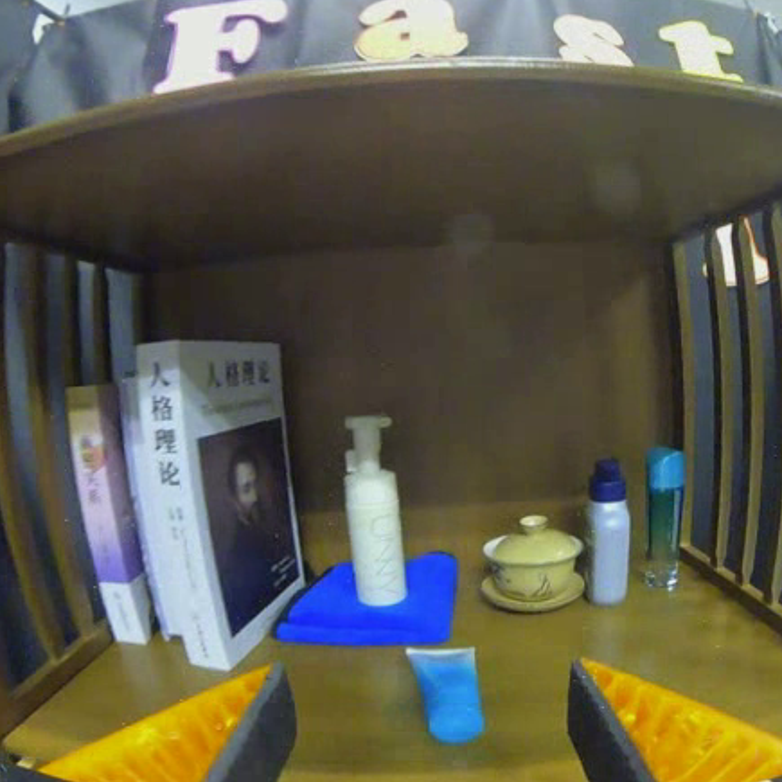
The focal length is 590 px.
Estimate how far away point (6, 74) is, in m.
0.742
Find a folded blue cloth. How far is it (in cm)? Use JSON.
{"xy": [373, 626], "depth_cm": 42.8}
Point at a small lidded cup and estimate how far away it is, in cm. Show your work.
Location: (533, 558)
Edges: (486, 564), (577, 564)
Size in pixels = 577 - 486 = 91 px
Real size ~ 7.4 cm
Distance = focal length * real size / size in pixels = 590 * 7.4 / 91 = 48.0 cm
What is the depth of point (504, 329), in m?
0.554
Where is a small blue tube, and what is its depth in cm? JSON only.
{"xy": [446, 694], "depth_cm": 31.8}
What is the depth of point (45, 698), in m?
0.304
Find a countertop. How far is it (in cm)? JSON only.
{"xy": [698, 655], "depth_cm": 35.6}
